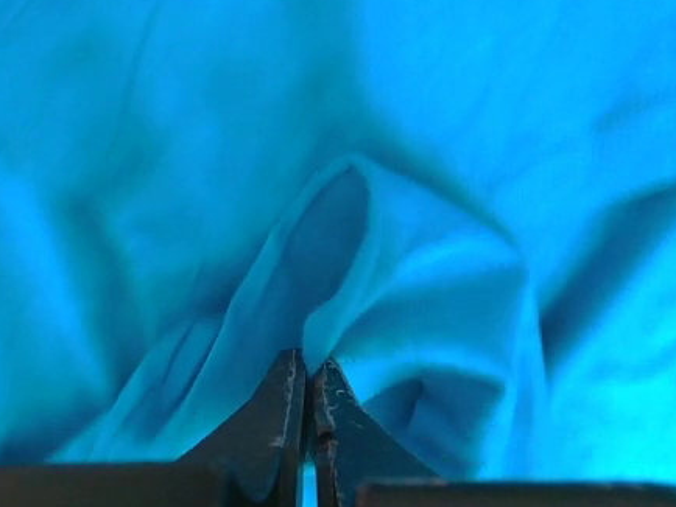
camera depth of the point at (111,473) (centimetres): 3
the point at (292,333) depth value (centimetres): 17
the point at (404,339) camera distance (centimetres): 16
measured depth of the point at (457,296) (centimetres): 17
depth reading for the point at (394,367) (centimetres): 16
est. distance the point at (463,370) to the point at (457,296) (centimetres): 2
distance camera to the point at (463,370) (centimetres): 17
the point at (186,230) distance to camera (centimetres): 17
